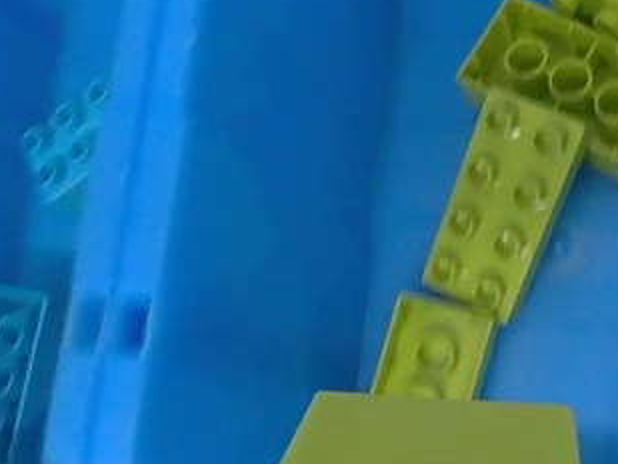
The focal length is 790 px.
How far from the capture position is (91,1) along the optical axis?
1.171 feet

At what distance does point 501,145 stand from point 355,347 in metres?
0.08

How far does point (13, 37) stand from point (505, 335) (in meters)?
0.23

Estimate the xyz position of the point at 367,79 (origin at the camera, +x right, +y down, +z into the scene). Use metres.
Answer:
(0.020, -0.050, 0.264)

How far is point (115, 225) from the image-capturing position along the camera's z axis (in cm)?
17.8

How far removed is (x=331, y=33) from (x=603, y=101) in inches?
3.28

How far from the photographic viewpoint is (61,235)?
33.0 cm

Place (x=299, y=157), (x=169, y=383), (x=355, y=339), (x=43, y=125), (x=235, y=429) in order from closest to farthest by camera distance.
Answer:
(x=169, y=383), (x=235, y=429), (x=299, y=157), (x=355, y=339), (x=43, y=125)

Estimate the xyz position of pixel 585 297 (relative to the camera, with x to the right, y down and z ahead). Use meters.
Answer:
(0.086, 0.020, 0.236)

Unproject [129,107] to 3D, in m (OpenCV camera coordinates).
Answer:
(-0.039, -0.027, 0.185)

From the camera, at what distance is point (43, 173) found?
31.8 cm

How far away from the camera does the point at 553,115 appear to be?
0.22 m

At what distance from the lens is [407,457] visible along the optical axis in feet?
0.26

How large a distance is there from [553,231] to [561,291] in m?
0.02

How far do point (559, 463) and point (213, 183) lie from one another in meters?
0.12

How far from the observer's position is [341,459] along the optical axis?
0.08m

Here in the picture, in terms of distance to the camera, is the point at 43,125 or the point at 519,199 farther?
the point at 43,125

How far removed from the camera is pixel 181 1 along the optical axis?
187mm

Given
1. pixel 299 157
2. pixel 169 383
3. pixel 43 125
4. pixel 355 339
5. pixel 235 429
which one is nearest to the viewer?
pixel 169 383

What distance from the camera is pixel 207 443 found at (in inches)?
7.18

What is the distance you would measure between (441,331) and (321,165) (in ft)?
0.20

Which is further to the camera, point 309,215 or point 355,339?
point 355,339
